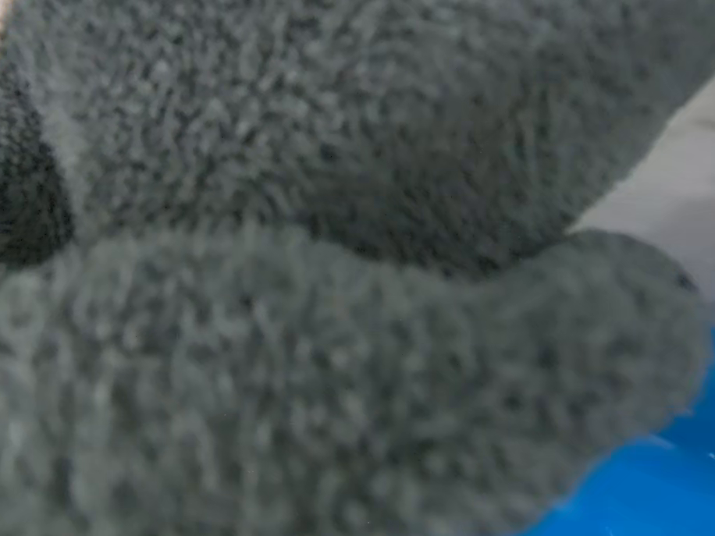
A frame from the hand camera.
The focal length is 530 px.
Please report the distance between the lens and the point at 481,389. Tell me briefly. 7 cm.
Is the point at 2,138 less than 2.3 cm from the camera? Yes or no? No.
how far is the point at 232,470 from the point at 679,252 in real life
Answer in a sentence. They're about 15 cm apart.
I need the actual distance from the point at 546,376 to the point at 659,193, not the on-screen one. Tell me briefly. approx 11 cm
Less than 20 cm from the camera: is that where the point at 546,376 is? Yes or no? Yes.
